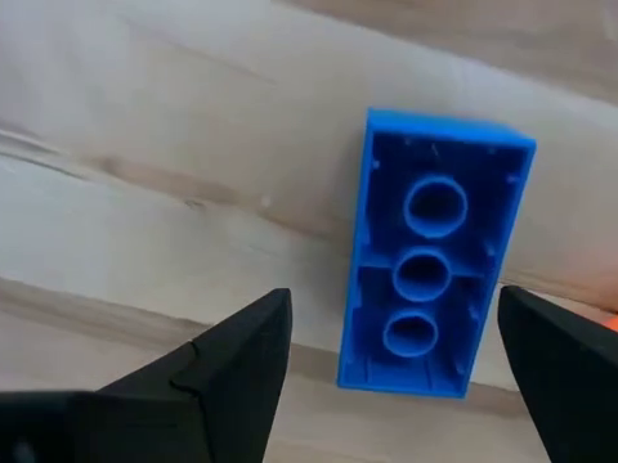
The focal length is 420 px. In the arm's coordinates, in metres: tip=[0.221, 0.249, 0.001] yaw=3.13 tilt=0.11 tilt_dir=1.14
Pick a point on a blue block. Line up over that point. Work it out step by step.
Blue block: at (446, 166)
Going straight down, the gripper lands at: (399, 303)
Offset right in the picture ≈ 0.008 m
Offset up in the picture ≈ 0.038 m
Picture right, in the arm's axes = (cos(yaw), sin(yaw)) = (cos(3.13), sin(3.13)) = (-1.000, 0.012)
Picture up, in the arm's axes = (-sin(yaw), cos(yaw)) = (-0.012, -1.000)
Move = offset right × picture right + offset up × picture up = 0.008 × (-1.000, 0.012) + 0.038 × (-0.012, -1.000) = (-0.008, -0.038) m
Target = tip + move = (0.221, 0.249) + (-0.008, -0.038) = (0.213, 0.211) m
Distance to move = √((-0.008)² + (-0.038)²) = 0.039 m
Lined up before moving (within 0.02 m)? 0.039 ≥ 0.02, so no
